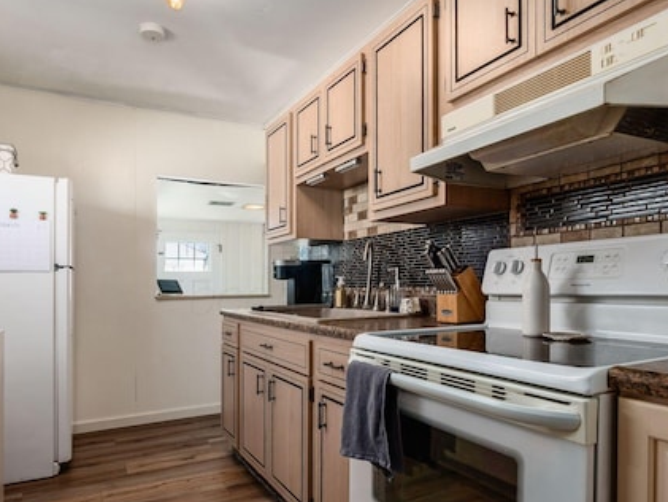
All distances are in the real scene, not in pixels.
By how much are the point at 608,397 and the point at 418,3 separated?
1701 millimetres

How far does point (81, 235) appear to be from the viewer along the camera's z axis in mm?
3091

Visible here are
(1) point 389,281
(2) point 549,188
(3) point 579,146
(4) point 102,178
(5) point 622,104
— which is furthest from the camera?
(4) point 102,178

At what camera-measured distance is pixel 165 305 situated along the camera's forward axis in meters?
3.37

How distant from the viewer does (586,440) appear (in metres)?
0.80

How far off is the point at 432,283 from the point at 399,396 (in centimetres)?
99

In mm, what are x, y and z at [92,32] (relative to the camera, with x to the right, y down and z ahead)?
(-1322, -1174, 2462)

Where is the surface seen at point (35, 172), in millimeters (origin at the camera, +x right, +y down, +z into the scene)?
(-2062, -535, 2971)

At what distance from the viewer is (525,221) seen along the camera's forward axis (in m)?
1.80

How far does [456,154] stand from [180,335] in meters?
2.67

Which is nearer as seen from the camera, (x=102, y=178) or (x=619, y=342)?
(x=619, y=342)

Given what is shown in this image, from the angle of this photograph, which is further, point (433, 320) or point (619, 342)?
point (433, 320)

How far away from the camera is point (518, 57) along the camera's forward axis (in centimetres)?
157

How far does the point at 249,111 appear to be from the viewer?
3625 millimetres

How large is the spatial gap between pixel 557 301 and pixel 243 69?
7.57ft

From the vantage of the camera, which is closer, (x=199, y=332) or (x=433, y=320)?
(x=433, y=320)

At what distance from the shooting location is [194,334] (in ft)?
11.3

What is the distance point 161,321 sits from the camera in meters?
3.34

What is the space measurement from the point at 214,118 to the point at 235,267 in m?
1.22

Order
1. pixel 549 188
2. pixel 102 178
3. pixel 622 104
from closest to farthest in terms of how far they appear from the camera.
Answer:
pixel 622 104 < pixel 549 188 < pixel 102 178

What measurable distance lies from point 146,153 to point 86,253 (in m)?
0.88

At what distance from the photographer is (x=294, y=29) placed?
2.54 metres

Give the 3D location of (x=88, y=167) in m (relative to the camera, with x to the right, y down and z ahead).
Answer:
(-1.78, -0.59, 3.15)
